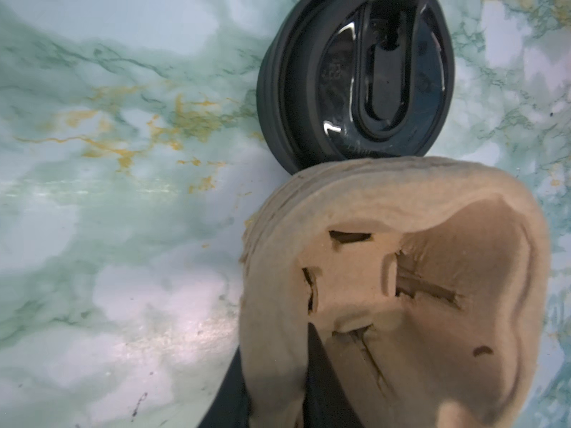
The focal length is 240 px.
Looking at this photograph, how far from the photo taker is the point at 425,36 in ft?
0.371

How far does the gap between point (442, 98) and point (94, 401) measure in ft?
0.718

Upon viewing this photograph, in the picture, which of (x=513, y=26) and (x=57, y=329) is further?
(x=513, y=26)

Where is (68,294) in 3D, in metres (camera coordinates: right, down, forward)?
(-0.095, 0.033, 0.102)

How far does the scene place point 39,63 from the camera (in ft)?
0.281

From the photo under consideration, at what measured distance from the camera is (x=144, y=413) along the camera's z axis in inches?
4.83

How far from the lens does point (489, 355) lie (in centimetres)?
10.3

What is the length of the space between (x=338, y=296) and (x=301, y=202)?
0.070 metres

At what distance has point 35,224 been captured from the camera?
9.4cm

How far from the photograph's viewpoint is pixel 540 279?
9.1 cm

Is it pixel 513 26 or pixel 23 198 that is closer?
pixel 23 198

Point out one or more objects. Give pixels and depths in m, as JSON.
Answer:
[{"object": "black lid", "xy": [410, 81], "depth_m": 0.111}]

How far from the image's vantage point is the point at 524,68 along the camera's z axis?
7.33 inches

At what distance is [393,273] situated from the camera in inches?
4.89

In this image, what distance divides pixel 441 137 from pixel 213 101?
0.496 ft

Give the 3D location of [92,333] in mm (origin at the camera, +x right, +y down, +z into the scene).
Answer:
(-88, 51, 108)

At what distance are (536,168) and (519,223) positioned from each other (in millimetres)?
188
